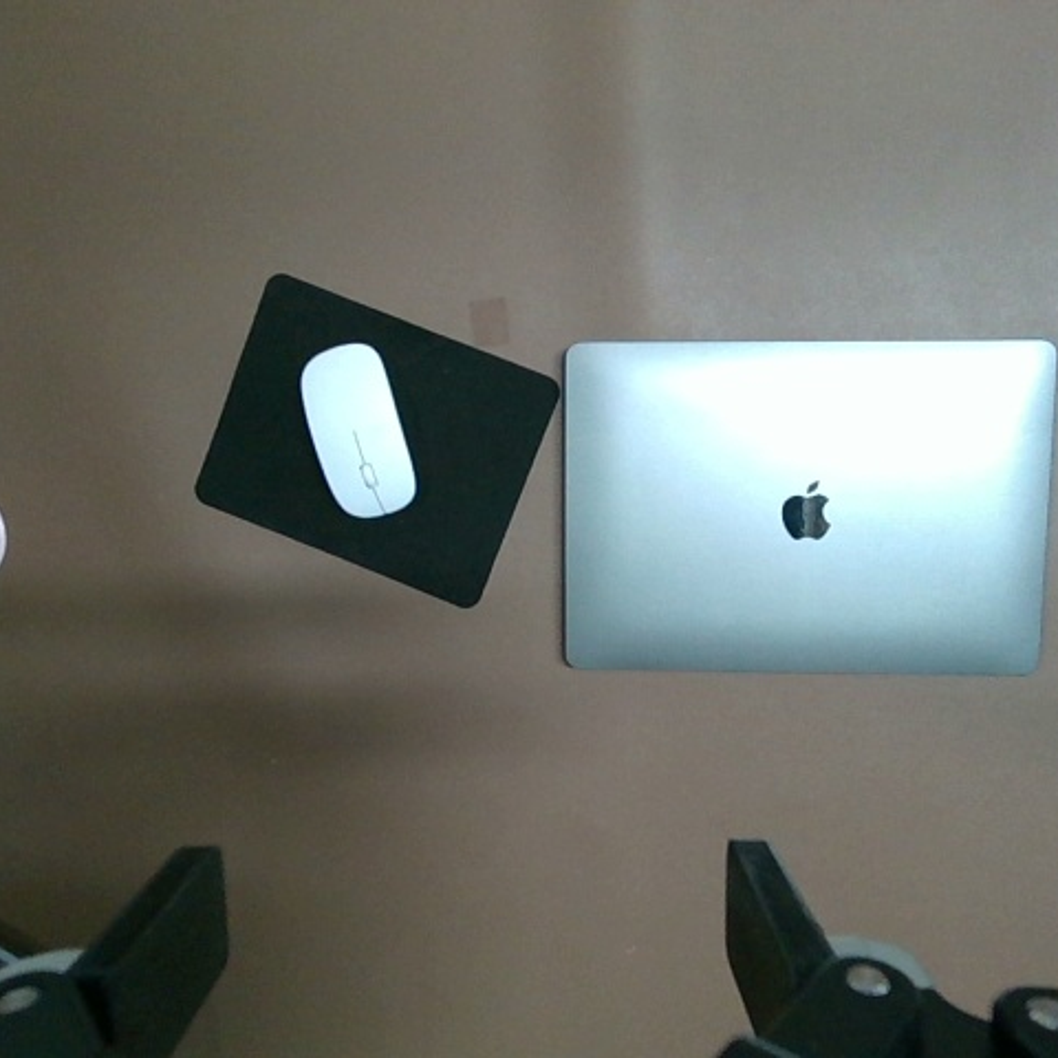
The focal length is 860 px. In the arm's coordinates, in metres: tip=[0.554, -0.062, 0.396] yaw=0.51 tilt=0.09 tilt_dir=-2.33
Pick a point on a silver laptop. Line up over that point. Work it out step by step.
Silver laptop: pixel (810, 510)
Where the gripper would land: (572, 562)
Offset right in the image: about 0.152 m
Offset up in the image: about 0.032 m
Image right, in the arm's axes = (cos(yaw), sin(yaw)) = (cos(0.51), sin(0.51)) = (0.873, 0.488)
Image up, in the arm's axes = (-sin(yaw), cos(yaw)) = (-0.488, 0.873)
Move = offset right * image right + offset up * image up = 0.152 * (0.873, 0.488) + 0.032 * (-0.488, 0.873) = (0.117, 0.102) m
New position = tip + move = (0.554, -0.062) + (0.117, 0.102) = (0.671, 0.040) m
Distance to move = sqrt(0.117^2 + 0.102^2) = 0.155 m
Already lined up (within 0.02 m)? 0.155 >= 0.02, so no
